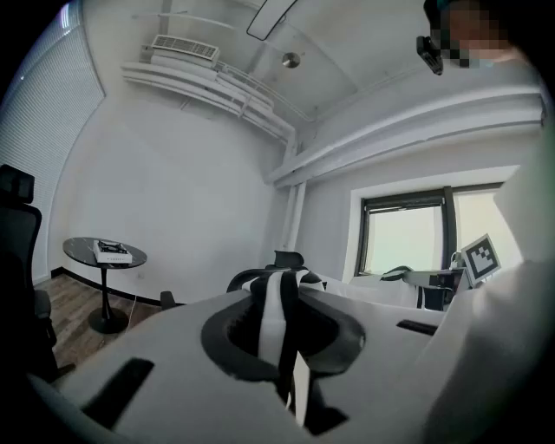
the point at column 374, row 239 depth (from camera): 1296 millimetres.
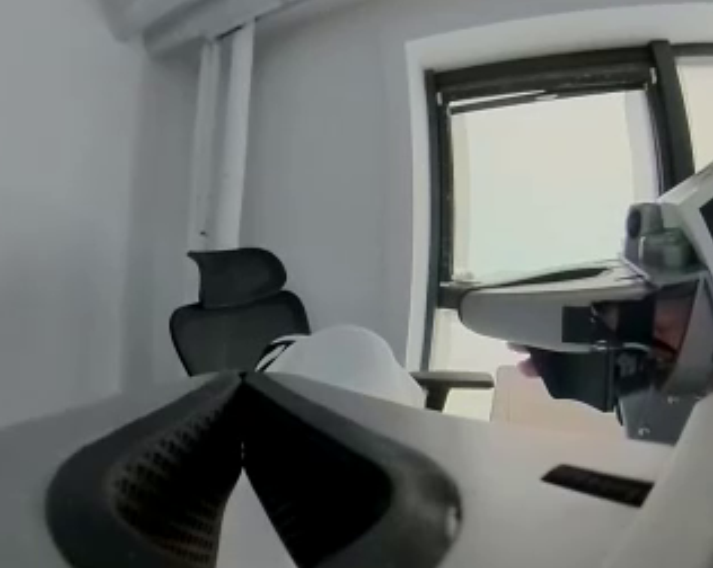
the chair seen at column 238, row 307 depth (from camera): 914 millimetres.
